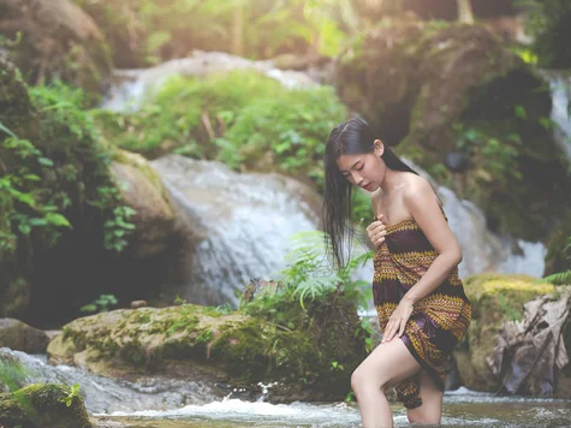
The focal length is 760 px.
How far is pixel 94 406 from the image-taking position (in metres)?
5.46

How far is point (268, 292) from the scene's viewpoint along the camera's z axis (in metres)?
6.67

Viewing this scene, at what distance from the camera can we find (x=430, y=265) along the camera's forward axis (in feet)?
13.9

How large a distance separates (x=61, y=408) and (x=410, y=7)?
991 inches

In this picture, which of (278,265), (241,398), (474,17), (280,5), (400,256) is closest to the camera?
(400,256)

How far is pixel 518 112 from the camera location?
50.3 feet

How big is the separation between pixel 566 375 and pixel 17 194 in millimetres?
6104

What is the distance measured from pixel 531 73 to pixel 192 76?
7.36 metres

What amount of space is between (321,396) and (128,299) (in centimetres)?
516

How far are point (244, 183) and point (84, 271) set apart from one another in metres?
3.32

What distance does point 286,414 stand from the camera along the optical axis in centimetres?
521

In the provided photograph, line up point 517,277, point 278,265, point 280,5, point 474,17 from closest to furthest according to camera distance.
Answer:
point 517,277
point 278,265
point 280,5
point 474,17

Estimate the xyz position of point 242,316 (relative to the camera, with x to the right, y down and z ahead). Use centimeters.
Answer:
(-37, 88, 649)

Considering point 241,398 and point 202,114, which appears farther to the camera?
point 202,114

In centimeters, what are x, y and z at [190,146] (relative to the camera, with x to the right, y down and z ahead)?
(-178, -127, 1420)

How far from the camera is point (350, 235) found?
4.57 m

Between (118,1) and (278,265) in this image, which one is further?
(118,1)

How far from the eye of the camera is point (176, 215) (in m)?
10.6

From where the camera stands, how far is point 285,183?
12.8m

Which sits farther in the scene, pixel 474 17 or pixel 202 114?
pixel 474 17

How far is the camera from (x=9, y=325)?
7237mm

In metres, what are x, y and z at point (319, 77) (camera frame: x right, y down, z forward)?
(0.81, -3.28, 18.27)

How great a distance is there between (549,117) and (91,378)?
476 inches
